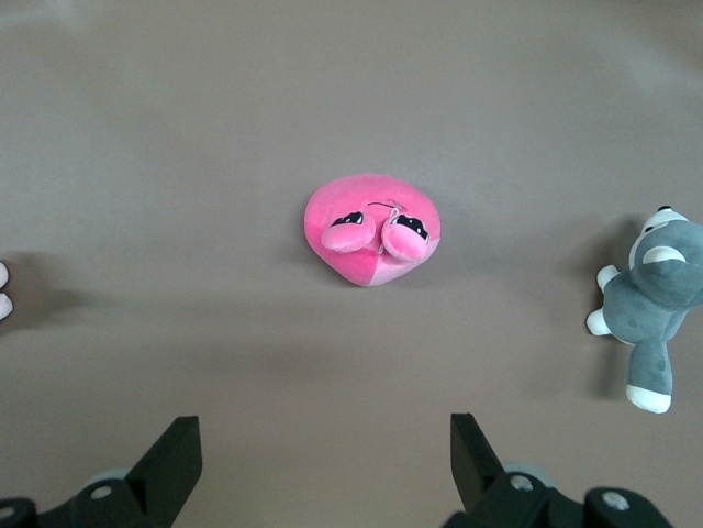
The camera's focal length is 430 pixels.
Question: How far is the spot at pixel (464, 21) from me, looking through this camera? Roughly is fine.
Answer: ~63 centimeters

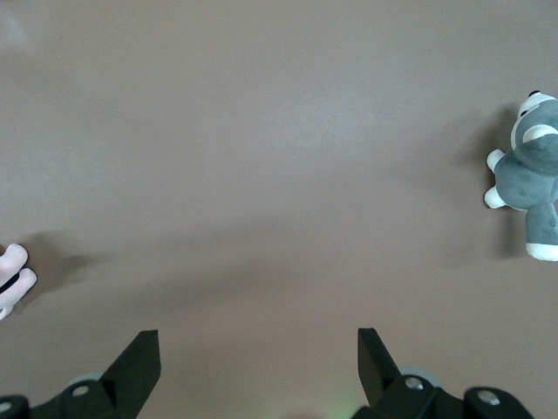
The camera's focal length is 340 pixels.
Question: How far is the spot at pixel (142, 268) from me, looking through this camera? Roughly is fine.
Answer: ~67 centimeters

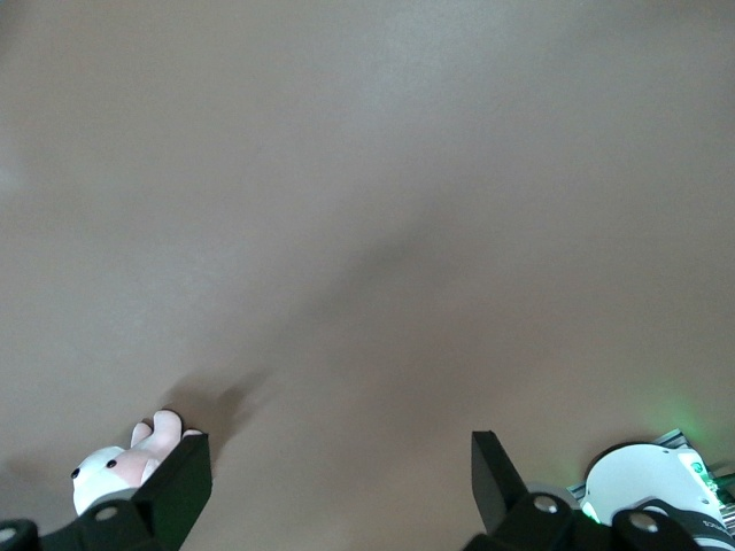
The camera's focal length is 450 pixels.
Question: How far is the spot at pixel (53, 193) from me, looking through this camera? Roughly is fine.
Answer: ~58 centimeters

